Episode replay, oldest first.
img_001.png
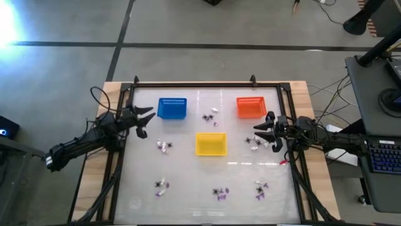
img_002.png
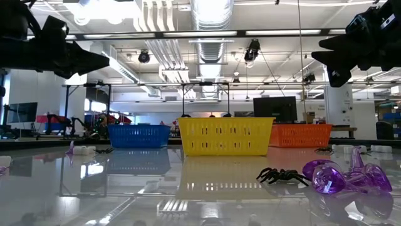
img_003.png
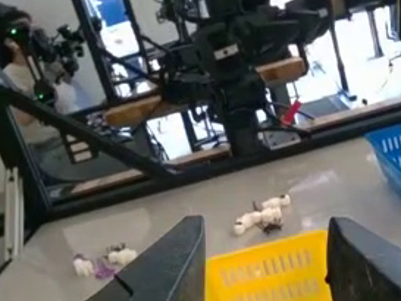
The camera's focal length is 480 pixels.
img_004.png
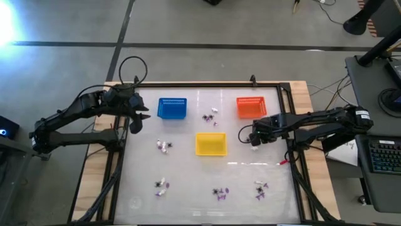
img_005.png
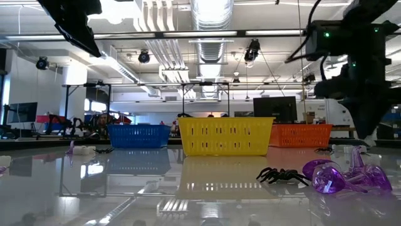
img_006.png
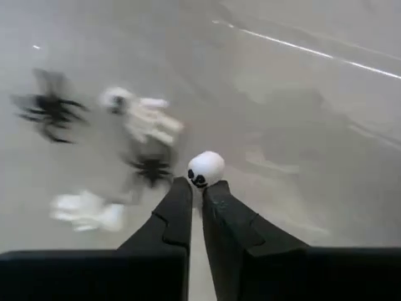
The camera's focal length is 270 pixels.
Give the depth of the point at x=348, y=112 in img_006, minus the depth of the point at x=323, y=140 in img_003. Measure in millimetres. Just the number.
-614
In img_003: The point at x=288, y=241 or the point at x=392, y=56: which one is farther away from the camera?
point at x=392, y=56
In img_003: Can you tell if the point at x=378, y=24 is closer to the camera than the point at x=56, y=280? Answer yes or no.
No.
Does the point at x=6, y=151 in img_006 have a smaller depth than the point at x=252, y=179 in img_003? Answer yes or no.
Yes.
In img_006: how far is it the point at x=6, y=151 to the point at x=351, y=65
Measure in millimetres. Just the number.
166
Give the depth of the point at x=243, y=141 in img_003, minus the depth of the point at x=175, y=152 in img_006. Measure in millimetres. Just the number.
630
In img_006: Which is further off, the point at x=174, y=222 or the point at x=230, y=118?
point at x=230, y=118
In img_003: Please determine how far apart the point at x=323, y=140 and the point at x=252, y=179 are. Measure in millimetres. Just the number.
141
